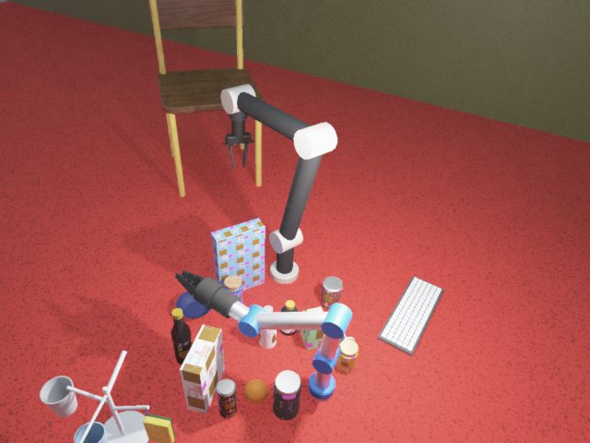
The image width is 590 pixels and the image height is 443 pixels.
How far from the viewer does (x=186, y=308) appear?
1598 millimetres

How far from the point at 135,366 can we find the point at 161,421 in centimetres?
34.4

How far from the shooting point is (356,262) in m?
1.836

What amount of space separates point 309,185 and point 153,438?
0.838m

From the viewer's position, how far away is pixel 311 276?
69.32 inches

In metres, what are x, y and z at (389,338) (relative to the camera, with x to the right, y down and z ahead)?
(0.329, 0.406, 1.528)

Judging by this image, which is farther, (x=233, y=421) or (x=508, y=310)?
(x=508, y=310)

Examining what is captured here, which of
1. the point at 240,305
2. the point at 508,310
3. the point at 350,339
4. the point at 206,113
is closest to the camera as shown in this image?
the point at 240,305

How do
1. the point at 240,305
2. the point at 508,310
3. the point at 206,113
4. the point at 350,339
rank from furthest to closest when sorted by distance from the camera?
the point at 206,113 → the point at 508,310 → the point at 350,339 → the point at 240,305

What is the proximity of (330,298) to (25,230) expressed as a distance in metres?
1.342

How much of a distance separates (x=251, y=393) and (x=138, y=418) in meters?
0.329

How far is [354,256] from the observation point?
1866 millimetres

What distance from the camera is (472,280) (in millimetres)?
1792

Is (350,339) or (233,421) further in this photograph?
(350,339)

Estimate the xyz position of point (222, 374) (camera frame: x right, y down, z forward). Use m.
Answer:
(-0.231, 0.488, 1.402)

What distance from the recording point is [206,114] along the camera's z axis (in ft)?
9.232

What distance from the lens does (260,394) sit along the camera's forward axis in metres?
1.300

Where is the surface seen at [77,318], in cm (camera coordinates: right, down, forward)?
(-76.4, 34.2, 154.3)

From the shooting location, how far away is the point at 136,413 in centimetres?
128.1

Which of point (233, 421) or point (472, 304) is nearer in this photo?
point (233, 421)

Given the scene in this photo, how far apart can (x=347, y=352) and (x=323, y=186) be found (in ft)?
3.473

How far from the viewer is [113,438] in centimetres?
122.2

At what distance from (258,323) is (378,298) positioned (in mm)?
620
